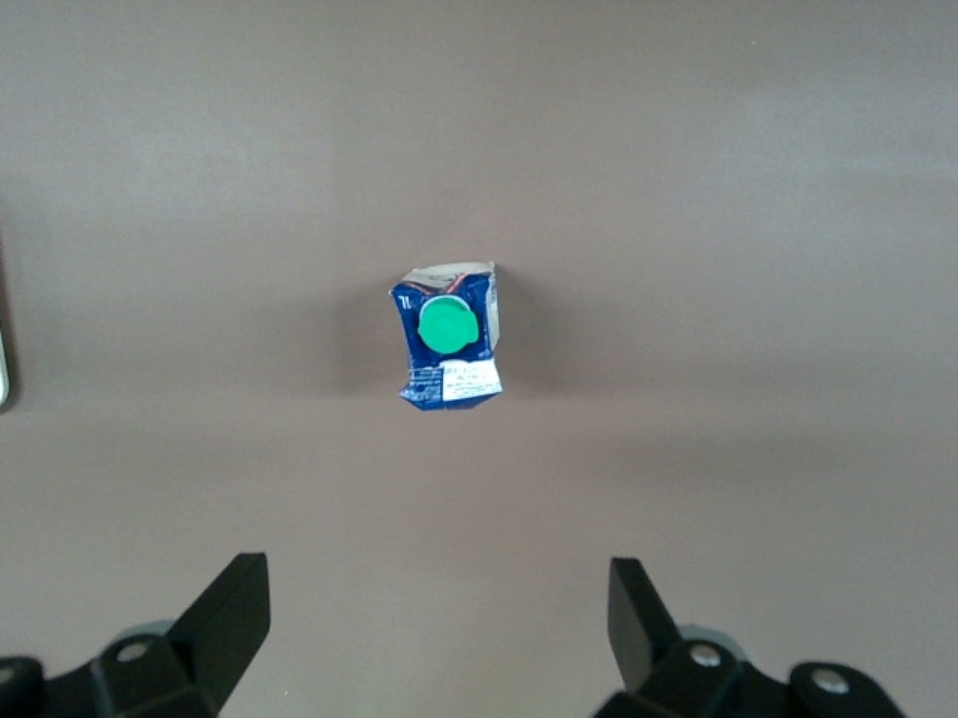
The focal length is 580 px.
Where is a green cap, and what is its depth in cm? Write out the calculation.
Location: (446, 320)
Opposite edges: (432, 300), (462, 348)
Apparent span = sqrt((462 - 432)**2 + (348 - 300)**2) = 57 px
Real span ~ 3.2 cm
Depth = focal length * real span / apparent span = 580 * 3.2 / 57 = 32.6 cm
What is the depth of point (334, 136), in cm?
50.1
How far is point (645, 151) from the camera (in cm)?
50.2
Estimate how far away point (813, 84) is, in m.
0.489
